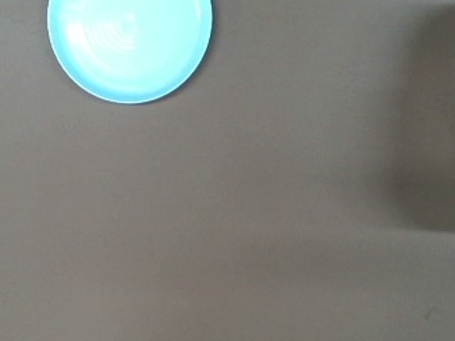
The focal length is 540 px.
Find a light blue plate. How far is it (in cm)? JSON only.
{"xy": [128, 13], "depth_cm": 61.1}
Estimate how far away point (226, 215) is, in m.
0.65
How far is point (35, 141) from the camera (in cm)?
65.4
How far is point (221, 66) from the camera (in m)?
0.62
